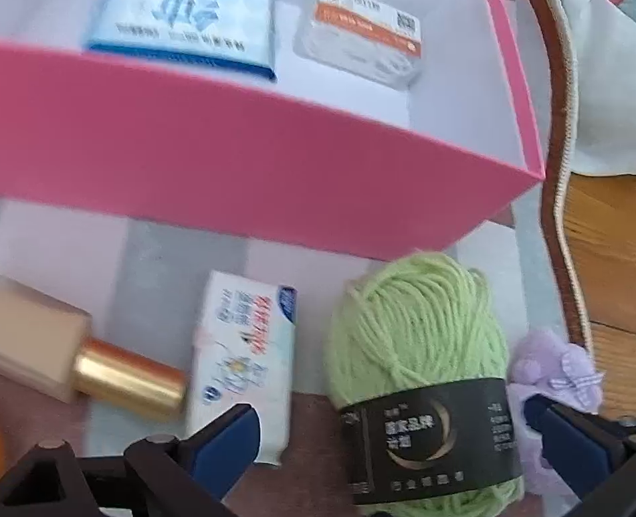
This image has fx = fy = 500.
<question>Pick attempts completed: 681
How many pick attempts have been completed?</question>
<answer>681 pick attempts</answer>
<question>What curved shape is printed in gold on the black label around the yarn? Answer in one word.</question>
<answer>Crescent</answer>
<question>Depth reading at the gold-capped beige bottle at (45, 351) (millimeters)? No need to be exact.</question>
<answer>171</answer>
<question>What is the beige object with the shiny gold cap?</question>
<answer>A bottle</answer>
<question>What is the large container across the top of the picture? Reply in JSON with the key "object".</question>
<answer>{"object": "open pink box"}</answer>
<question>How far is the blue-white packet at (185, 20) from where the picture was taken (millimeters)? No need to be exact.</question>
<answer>282</answer>
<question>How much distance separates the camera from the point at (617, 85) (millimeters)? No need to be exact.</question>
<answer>326</answer>
